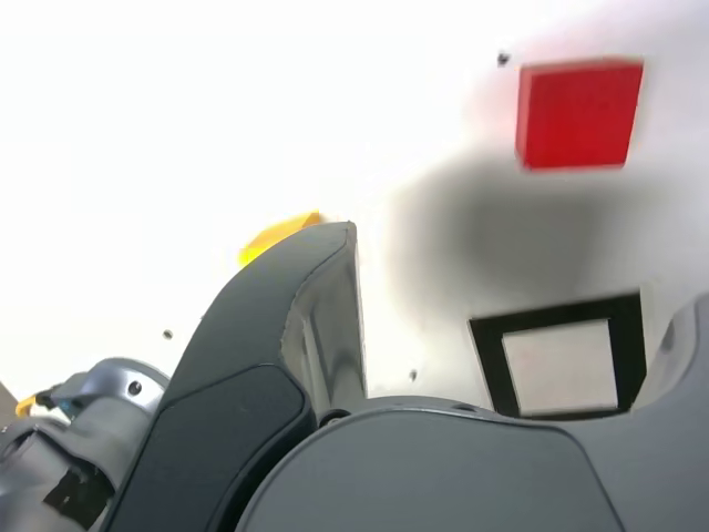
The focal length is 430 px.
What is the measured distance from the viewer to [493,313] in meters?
0.271

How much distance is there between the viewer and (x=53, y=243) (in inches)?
12.82

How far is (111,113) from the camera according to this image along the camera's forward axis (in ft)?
0.859

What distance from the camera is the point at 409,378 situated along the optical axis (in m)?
0.312

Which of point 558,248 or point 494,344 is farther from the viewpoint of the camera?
point 494,344

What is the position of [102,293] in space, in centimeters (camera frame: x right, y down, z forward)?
(-19.7, 2.1, 34.0)

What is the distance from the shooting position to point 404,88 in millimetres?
218

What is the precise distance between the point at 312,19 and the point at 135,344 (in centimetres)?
28.9

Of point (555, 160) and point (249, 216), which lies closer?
point (555, 160)

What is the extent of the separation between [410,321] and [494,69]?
0.157m

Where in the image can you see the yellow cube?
[277,235]

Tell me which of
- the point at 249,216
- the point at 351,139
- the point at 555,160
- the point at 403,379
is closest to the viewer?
the point at 555,160

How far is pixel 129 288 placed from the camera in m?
0.331

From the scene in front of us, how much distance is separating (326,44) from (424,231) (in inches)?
4.44

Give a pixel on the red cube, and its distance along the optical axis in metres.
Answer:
(578, 113), 0.170 metres

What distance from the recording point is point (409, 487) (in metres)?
0.052

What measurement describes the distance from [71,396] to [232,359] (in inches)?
14.86

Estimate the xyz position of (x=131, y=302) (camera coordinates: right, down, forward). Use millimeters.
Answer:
(-172, 28, 338)

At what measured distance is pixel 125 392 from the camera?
1.191 feet
